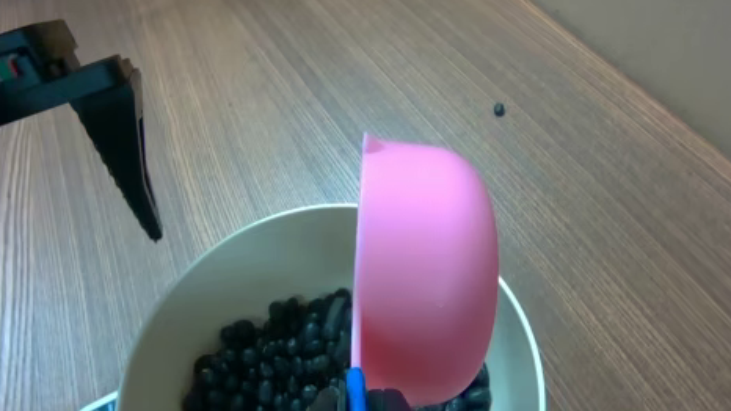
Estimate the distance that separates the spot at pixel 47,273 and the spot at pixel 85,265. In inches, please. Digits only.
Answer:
1.1
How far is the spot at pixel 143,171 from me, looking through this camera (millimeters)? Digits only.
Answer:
217
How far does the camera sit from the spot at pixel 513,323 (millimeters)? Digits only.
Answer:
207
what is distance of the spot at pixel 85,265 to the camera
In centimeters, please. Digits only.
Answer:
37.0
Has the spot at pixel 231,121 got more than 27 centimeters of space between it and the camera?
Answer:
yes
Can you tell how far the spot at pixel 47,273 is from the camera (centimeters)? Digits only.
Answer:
36.9
